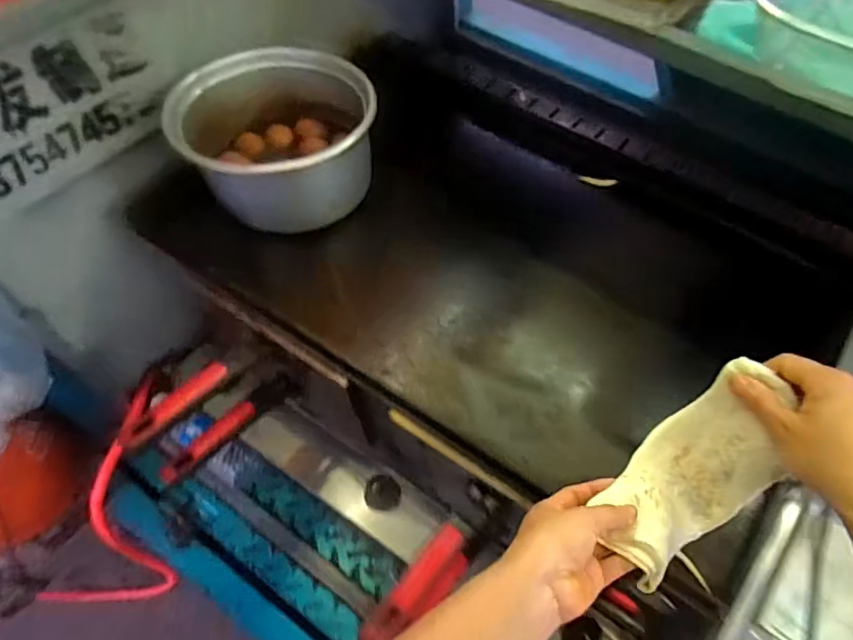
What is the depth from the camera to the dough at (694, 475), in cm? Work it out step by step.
Edge pixels: (607, 549), (791, 386)
True size parallel to the image plane ≈ 19.1 cm
Size in pixels = √((791 - 607)² + (549 - 386)²) = 246 px
Focal length ≈ 560 px
Distance from the camera = focal length · true size / size in pixels = 560 · 19.1 / 246 = 43.5 cm
